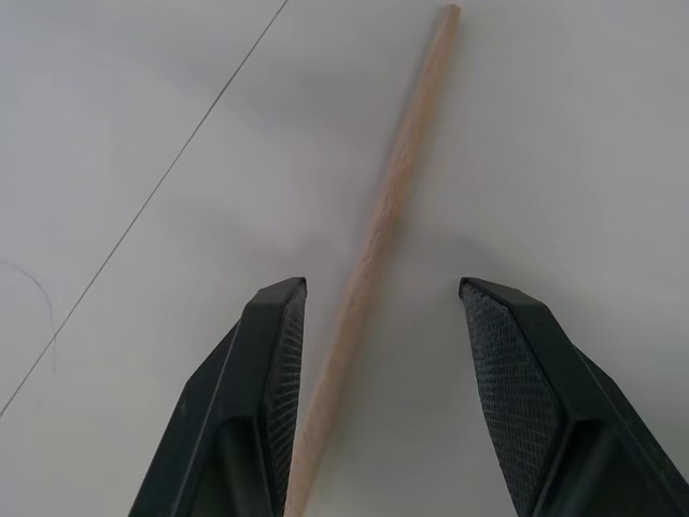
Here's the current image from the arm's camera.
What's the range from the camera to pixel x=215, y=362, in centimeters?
About 7.1cm
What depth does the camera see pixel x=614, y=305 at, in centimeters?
About 8.5cm
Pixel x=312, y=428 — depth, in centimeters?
About 9.9cm
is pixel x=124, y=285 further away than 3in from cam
Yes
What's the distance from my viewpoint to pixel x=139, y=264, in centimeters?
About 12.6cm
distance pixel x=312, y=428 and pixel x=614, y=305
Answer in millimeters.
About 70mm
